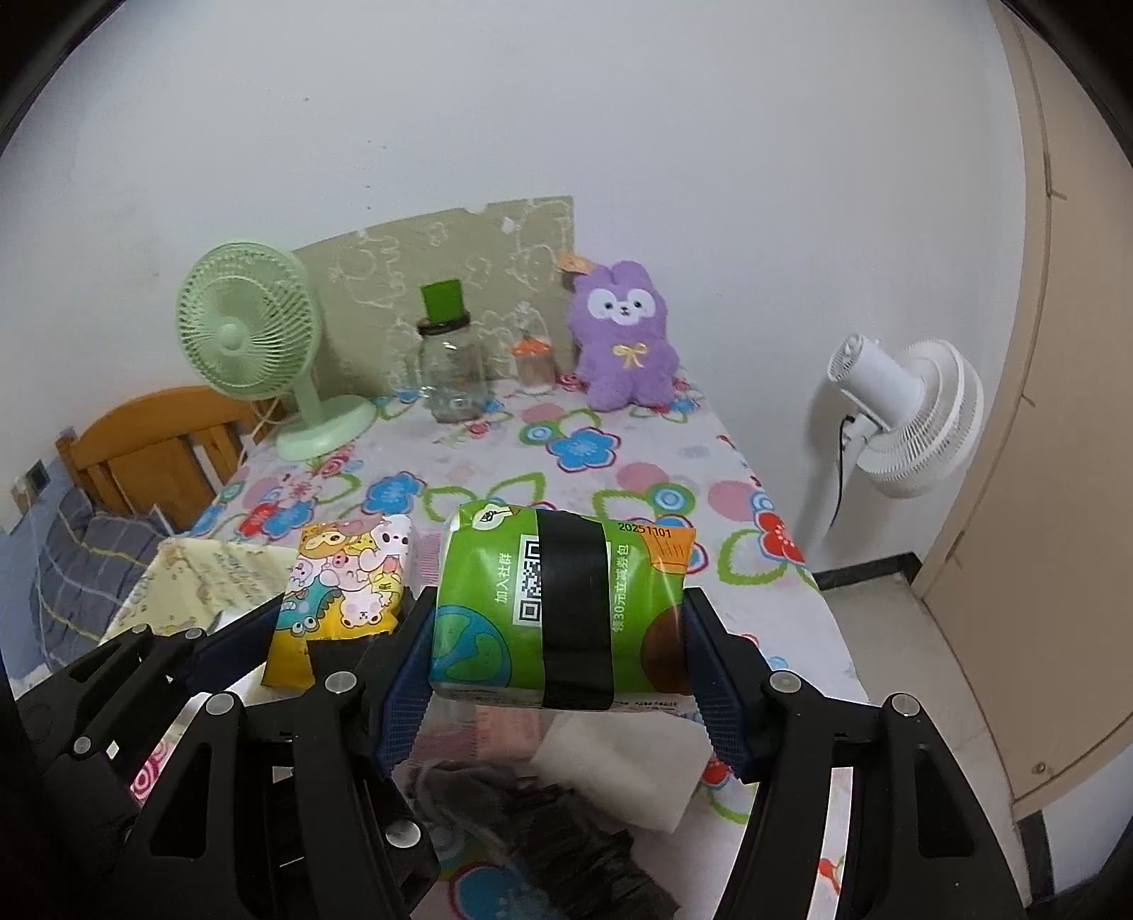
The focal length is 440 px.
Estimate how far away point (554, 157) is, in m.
0.487
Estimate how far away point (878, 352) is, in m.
0.510
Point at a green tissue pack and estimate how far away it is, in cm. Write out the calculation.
Position in the image: (560, 609)
Endpoints: (437, 599), (679, 615)
Size in pixels = sqrt((679 - 437)**2 + (615 - 599)**2) = 243 px
Actual size ~ 6.1 cm
Distance = focal length * actual size / size in pixels = 440 * 6.1 / 243 = 11.0 cm
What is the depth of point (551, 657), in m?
0.099
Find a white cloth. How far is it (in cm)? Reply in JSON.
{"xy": [624, 772], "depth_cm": 19.5}
